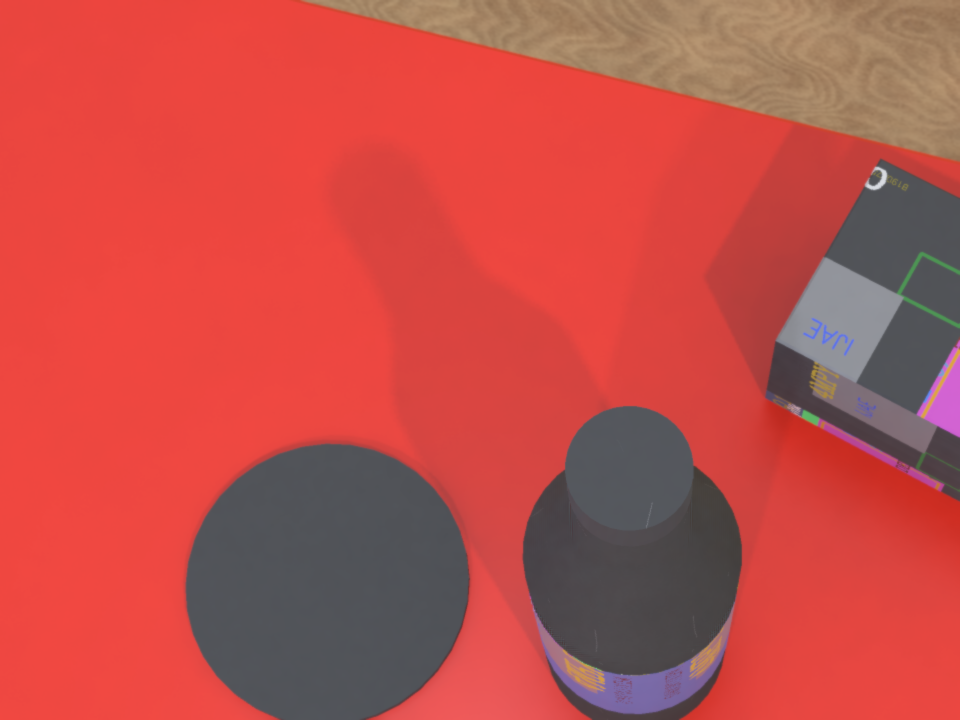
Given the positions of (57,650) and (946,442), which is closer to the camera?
(946,442)

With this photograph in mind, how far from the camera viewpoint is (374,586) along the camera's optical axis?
0.739 metres

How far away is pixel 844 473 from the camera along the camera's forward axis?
743mm

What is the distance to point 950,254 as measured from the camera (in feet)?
2.272

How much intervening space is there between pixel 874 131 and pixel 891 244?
0.809 m

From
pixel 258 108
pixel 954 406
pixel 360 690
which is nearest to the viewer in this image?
pixel 954 406

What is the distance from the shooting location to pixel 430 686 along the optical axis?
0.732 metres

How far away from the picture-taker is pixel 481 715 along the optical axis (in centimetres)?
72.8

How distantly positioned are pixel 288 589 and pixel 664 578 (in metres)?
0.214

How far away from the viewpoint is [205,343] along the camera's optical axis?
0.773 metres

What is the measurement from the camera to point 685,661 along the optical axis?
0.613 m

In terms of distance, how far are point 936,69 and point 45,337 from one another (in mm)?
757

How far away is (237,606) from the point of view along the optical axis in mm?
740

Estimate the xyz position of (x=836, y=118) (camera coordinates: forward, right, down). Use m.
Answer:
(1.482, 0.241, -0.163)

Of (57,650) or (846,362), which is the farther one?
(57,650)

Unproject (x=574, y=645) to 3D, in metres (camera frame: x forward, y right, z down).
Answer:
(0.594, 0.026, 0.077)

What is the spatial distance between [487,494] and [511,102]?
14.6 cm
